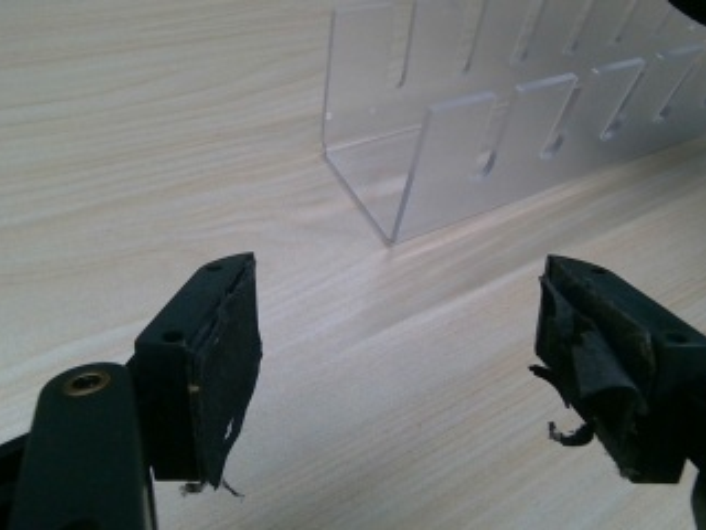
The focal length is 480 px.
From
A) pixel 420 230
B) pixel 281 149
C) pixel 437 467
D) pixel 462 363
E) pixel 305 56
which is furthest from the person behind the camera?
pixel 305 56

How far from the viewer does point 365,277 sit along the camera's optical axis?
19.5 cm

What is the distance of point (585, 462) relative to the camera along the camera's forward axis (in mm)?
158

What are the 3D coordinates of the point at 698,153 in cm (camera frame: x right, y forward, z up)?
(20.4, 27.7, 6.6)

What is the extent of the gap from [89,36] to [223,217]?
6.49 inches

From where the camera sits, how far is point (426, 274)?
0.652ft

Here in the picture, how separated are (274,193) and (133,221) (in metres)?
0.06

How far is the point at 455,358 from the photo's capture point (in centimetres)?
17.6

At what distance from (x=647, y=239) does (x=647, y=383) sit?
191 mm

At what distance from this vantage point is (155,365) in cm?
6.9

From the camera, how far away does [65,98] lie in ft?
0.79

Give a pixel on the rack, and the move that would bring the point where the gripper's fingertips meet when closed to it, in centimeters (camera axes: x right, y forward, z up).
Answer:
(508, 122), offset (4.5, 6.0, 5.9)

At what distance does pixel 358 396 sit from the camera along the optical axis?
16.3 centimetres

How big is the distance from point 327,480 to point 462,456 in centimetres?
4.4

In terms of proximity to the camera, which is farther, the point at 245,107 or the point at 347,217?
the point at 245,107

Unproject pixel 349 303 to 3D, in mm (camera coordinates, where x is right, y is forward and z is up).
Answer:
(-1, 186, -15)

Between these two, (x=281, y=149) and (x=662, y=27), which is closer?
(x=281, y=149)

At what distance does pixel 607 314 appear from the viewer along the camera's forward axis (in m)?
0.08
